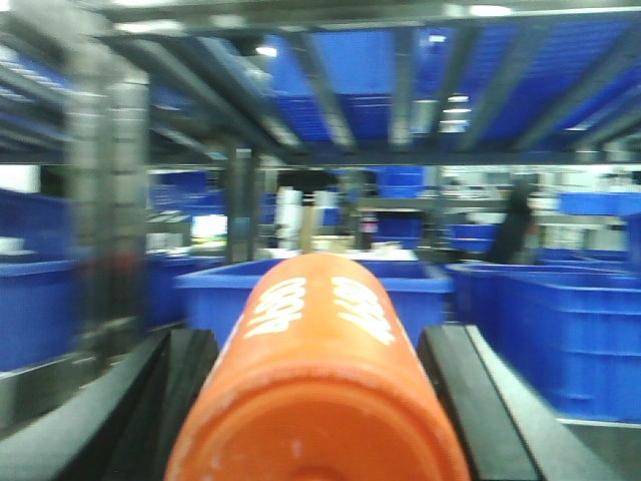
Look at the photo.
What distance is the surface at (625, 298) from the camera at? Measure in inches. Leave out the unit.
23.9
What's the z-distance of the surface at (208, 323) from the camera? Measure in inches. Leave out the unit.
29.7
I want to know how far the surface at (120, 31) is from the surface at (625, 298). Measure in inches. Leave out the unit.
29.6
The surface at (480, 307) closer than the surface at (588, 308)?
no
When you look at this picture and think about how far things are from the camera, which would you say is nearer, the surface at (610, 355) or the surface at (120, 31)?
surface at (610, 355)
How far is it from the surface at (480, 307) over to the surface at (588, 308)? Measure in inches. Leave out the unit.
16.7
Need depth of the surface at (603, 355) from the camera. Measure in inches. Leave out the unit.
24.0
